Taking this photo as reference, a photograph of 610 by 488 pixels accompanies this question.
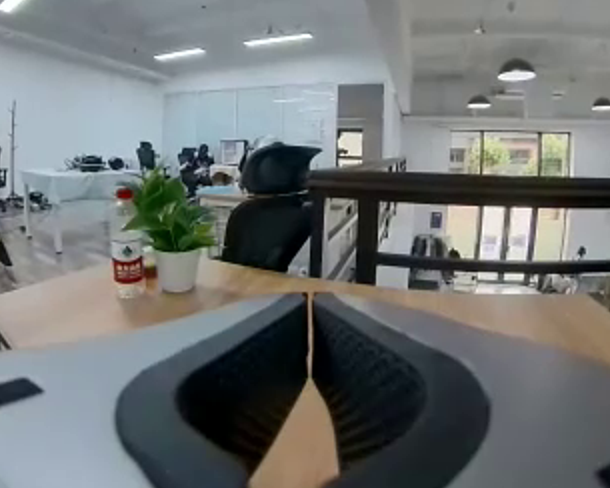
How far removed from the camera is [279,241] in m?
1.091

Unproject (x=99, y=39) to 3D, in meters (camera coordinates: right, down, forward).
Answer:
(-4.186, -3.721, 4.314)

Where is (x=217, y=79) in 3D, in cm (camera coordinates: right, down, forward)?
(-186.7, -329.8, 541.7)

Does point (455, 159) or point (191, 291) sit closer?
point (191, 291)

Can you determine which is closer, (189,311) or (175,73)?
(189,311)

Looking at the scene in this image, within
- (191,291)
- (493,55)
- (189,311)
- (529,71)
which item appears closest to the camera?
(189,311)

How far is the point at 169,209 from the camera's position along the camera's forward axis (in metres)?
0.639

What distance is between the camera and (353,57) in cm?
485.1

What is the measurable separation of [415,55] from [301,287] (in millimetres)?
6642

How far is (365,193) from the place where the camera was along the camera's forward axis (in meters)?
0.817

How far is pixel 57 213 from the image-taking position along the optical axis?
254.8 cm

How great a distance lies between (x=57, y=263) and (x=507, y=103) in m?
8.427

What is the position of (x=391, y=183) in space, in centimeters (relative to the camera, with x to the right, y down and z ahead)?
(23.5, -15.8, 79.4)

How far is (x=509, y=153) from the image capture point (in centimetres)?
615.4

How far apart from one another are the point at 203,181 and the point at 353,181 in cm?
562.1

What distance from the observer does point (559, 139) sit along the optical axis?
556.6cm

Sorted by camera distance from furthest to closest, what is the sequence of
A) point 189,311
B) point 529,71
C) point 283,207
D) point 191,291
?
point 529,71 → point 283,207 → point 191,291 → point 189,311

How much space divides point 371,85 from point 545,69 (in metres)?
4.125

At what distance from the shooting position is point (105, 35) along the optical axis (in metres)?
4.312

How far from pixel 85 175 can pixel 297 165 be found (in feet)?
9.592

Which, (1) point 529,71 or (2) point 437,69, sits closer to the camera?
(1) point 529,71

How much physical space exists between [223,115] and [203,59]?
135.0cm

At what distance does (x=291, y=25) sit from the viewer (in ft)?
15.556
